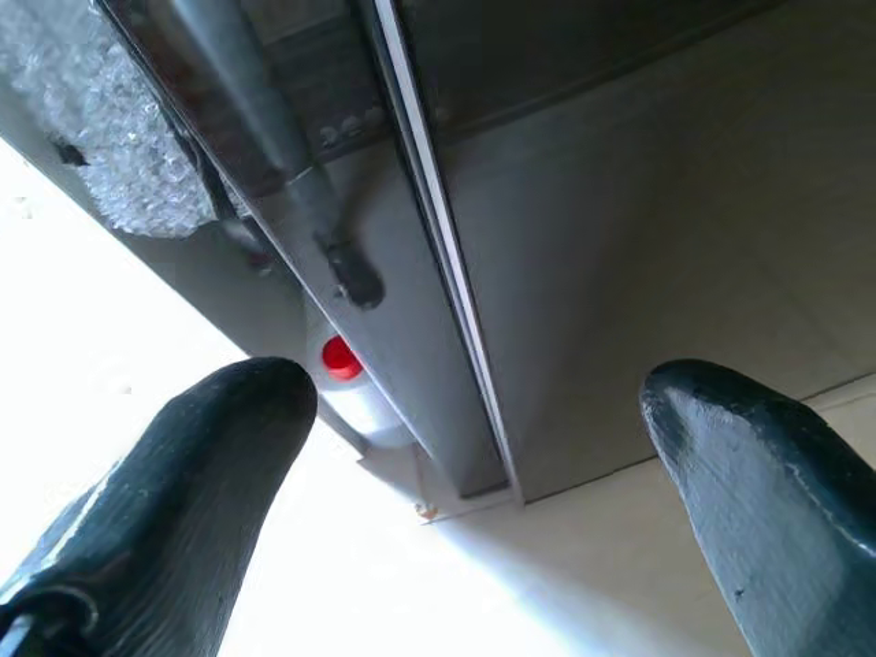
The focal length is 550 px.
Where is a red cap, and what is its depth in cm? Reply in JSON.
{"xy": [342, 363], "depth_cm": 58.0}
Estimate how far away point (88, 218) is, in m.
0.293
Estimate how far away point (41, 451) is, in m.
0.916
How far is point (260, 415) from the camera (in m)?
0.083
